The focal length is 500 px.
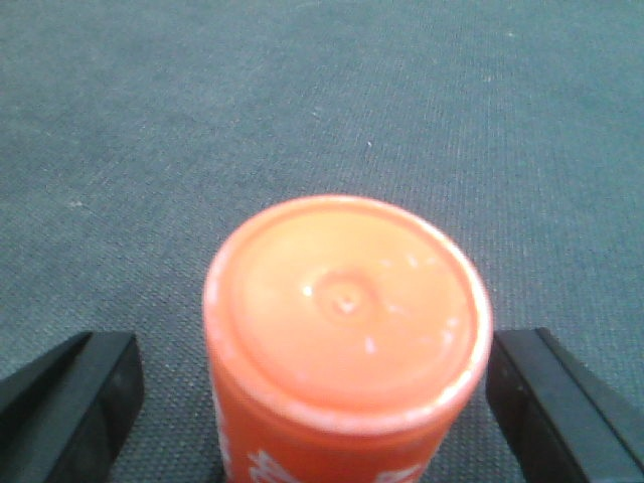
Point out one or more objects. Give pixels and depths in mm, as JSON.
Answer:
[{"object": "upright orange cylinder", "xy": [347, 313], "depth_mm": 78}]

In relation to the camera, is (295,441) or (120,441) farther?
(120,441)

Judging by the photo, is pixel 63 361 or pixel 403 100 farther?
pixel 403 100

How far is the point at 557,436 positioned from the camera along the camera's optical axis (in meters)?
0.09

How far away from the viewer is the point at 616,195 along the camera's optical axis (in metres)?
0.22

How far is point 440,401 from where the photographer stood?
71 mm

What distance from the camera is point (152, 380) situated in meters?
0.14

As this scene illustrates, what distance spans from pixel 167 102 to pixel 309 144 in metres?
0.07

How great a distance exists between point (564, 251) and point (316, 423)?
0.16 metres

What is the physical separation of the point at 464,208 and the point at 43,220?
0.535 feet

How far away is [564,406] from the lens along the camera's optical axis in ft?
0.30

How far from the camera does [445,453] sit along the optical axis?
13.3 cm

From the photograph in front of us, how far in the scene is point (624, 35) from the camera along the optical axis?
345mm

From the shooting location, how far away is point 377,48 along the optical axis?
298 millimetres

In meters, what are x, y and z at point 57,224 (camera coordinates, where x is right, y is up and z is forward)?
(-0.094, -0.002, 0.184)

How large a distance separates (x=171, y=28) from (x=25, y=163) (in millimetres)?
131

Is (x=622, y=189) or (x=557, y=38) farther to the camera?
(x=557, y=38)

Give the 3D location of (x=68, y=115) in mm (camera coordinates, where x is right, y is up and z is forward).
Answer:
(-112, 48, 229)
